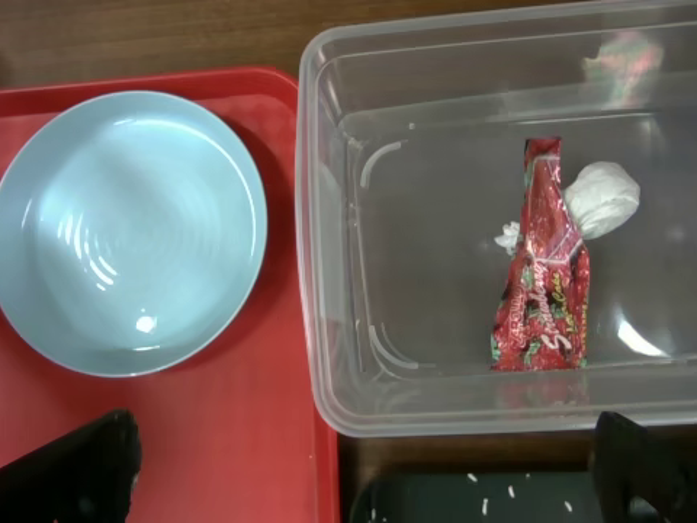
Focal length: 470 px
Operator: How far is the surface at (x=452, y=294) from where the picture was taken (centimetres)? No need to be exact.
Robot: The z-distance from the camera to the surface at (x=452, y=294) is 30 cm.
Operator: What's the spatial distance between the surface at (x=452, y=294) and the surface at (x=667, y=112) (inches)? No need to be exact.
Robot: The real-world distance between the surface at (x=452, y=294) and the surface at (x=667, y=112) is approximately 7 in.
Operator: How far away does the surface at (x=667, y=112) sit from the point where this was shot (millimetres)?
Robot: The estimated depth of the surface at (x=667, y=112) from the camera is 297 mm.
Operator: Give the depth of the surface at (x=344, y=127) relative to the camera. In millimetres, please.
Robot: The distance from the camera to the surface at (x=344, y=127) is 312 mm.
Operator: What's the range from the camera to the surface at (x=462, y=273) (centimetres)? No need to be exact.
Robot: In this image, the depth of the surface at (x=462, y=273) is roughly 30 cm.
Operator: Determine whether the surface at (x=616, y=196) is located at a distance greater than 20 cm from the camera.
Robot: Yes.
